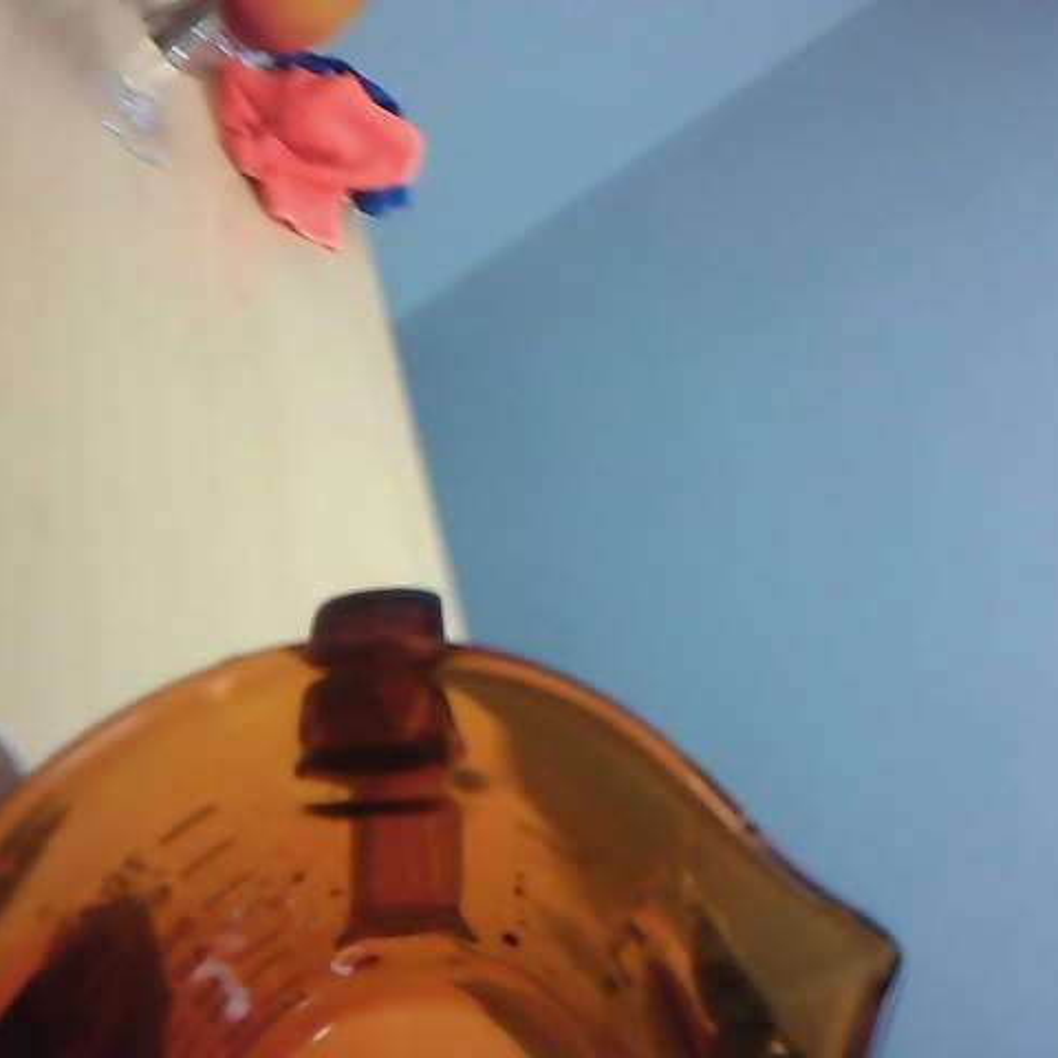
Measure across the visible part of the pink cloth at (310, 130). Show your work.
Physical span ~ 11.8 cm
Endpoints: (258, 193), (354, 78)
Apparent span = sqrt((354 - 258)**2 + (193 - 78)**2) = 150 px
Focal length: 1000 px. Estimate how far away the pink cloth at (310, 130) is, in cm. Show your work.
Depth = focal length * physical span / apparent span = 1000 * 11.8 / 150 = 78.7 cm
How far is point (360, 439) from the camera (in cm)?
74.2
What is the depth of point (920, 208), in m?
1.92
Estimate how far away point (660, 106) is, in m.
2.25
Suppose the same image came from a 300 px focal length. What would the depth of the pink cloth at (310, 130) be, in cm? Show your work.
Depth = focal length * physical span / apparent span = 300 * 11.8 / 150 = 23.6 cm
